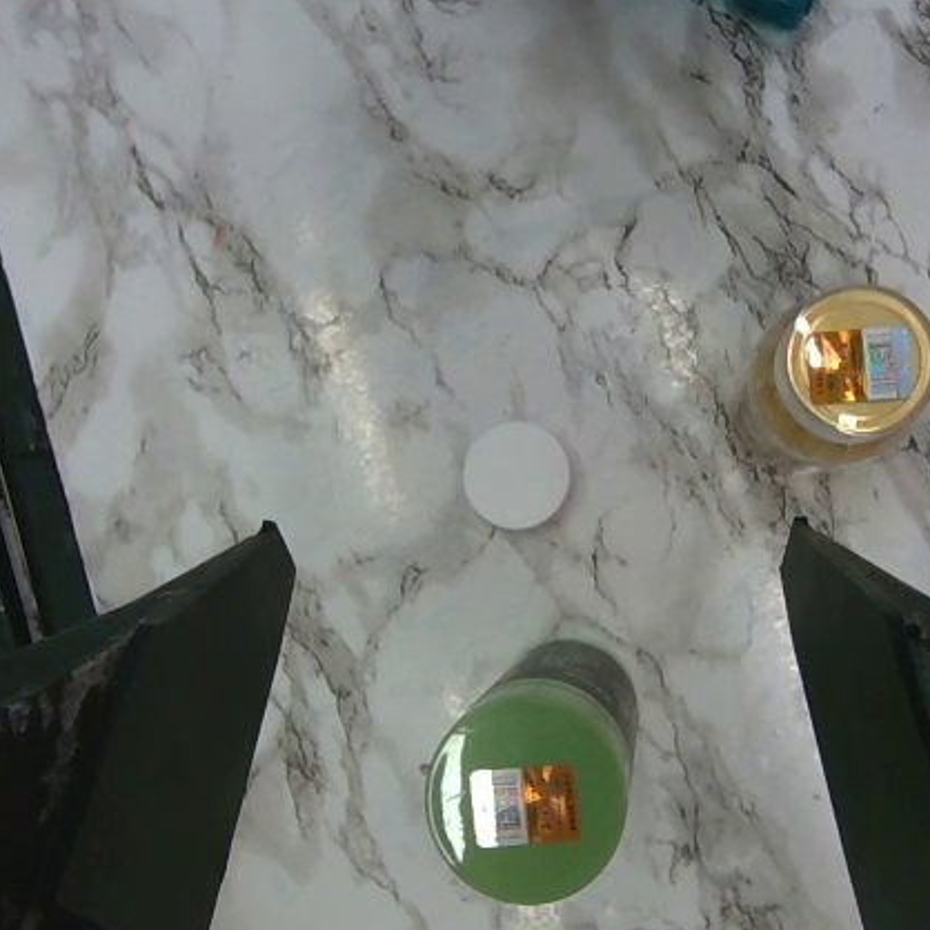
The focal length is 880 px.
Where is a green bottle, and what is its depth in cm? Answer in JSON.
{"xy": [530, 773], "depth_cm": 20.9}
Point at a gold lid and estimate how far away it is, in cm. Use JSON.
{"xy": [862, 381], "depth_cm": 21.9}
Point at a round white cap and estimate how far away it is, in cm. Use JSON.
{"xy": [515, 466], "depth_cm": 31.2}
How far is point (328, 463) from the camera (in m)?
0.330
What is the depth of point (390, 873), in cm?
31.6
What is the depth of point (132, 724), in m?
0.097
